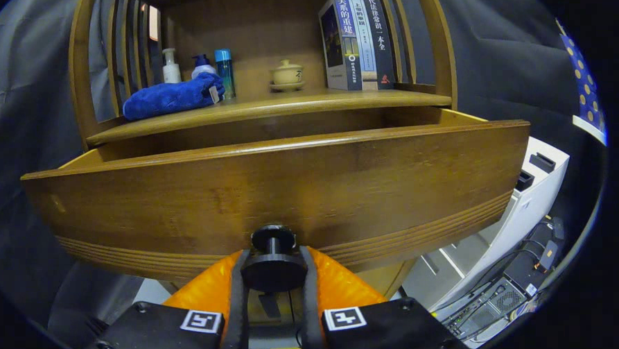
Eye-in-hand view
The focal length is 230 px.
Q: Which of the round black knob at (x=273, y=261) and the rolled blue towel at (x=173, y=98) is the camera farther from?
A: the rolled blue towel
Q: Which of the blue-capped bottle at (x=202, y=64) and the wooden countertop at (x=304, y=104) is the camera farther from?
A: the blue-capped bottle
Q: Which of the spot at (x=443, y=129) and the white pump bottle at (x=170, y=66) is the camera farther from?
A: the white pump bottle at (x=170, y=66)
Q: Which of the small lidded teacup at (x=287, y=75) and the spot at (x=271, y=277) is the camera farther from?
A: the small lidded teacup at (x=287, y=75)
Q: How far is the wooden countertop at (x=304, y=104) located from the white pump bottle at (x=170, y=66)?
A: 46.2 cm
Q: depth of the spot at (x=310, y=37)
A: 53.9 cm
